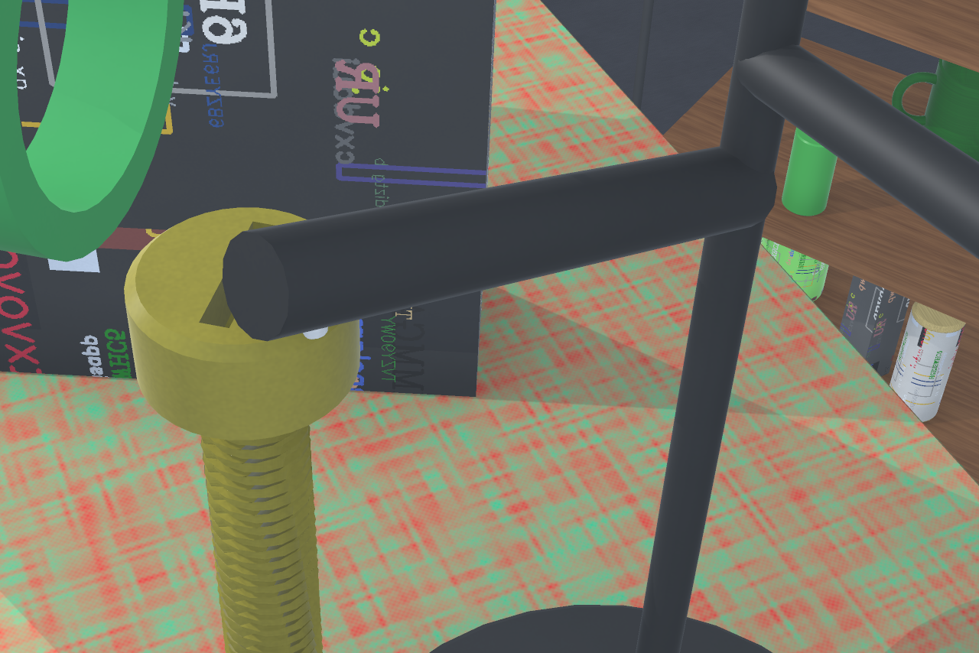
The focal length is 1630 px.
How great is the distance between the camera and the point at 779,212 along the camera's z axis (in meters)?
1.517

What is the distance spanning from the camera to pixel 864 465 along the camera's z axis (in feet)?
1.685

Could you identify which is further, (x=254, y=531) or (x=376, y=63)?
(x=376, y=63)

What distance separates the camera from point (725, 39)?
2200 mm

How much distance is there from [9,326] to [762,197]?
32.7 cm

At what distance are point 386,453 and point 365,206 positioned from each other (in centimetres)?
8.2

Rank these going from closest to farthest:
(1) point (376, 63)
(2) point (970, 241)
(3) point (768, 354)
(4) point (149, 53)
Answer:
(2) point (970, 241), (4) point (149, 53), (1) point (376, 63), (3) point (768, 354)

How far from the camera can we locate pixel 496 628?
445 mm

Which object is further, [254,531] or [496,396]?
[496,396]

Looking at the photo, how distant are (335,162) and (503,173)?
0.160m

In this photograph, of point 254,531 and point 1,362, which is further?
point 1,362

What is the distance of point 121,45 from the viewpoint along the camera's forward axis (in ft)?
1.235

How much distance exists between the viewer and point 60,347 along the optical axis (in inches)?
20.46

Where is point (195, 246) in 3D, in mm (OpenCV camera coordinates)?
(-39, -11, 216)

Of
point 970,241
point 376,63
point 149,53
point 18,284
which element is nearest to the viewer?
point 970,241

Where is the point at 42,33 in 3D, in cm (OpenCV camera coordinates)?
(-12.1, -7.9, 43.9)

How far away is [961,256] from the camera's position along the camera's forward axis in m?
1.481

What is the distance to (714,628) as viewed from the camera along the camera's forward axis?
447 mm

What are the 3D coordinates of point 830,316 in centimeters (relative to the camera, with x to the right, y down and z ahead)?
(37.2, -1.1, 177.8)

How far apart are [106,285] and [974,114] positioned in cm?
120.7

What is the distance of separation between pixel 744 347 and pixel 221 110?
7.85 inches

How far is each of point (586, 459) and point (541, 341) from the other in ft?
0.179

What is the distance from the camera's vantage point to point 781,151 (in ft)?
5.212
